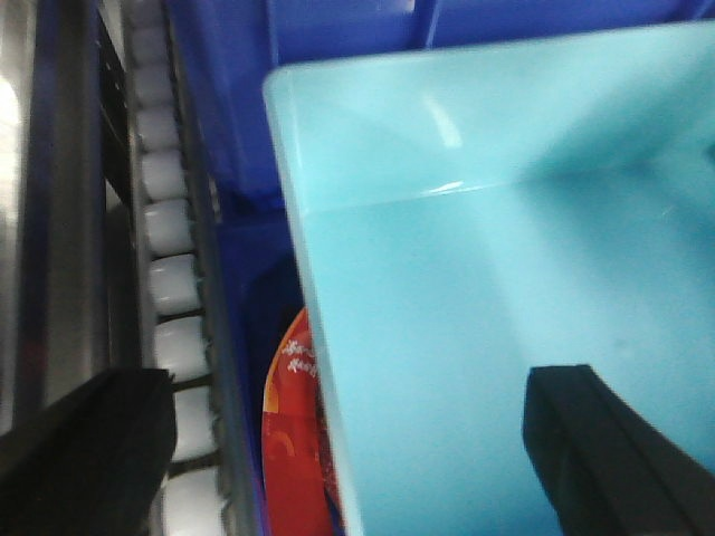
The white roller track at pixel column 173, row 280 from the spot at pixel column 389, row 264, distance? (in cm) Tell me briefly.
Answer:
~11.7 cm
The spot at pixel column 607, row 207 from the spot at pixel column 181, row 238, distance? (in cm) Tell me briefly.
Answer:
~25.5 cm
The spot at pixel column 431, row 266 from the spot at pixel column 401, row 343, distance? (in cm) Tell me briefly.
Answer:
~4.9 cm
The spot at pixel column 172, row 442 from the spot at pixel column 701, row 141, distance? (in cm) Tell me briefly.
Answer:
~35.8 cm
Estimate depth: the white roller track at pixel column 173, row 280. (in cm) Tell me briefly.
Answer:
I'd estimate 29.8 cm.
